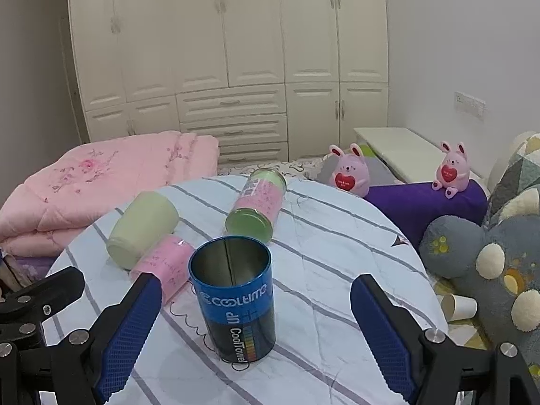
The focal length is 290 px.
> If a divider were set up midway between the grey plush toy and the pink cup at pixel 166,261, which compartment would the grey plush toy end up in, from the camera's view: right or left? Format: JSON
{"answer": "right"}
> After rotating the image 360 degrees, is the grey plush toy on the right or left of the pink cup at pixel 166,261? Format: JSON
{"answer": "right"}
> Suppose the picture is rotated 270 degrees clockwise. Is the paper cup at pixel 458,307 then in the bottom or top half? Format: JSON
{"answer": "top"}
> If the grey plush toy and the blue metal cup at pixel 230,269 were towed in a line straight toward the camera, would the grey plush toy be in front? Format: JSON
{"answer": "no"}
> When painting this scene from back to front, would the pink cup at pixel 166,261 be painted after the paper cup at pixel 458,307? Format: JSON
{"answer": "yes"}
> Which image half, left or right, should the arm drop a lid in so it is on the other side from the paper cup at pixel 458,307? Format: JSON
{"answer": "left"}
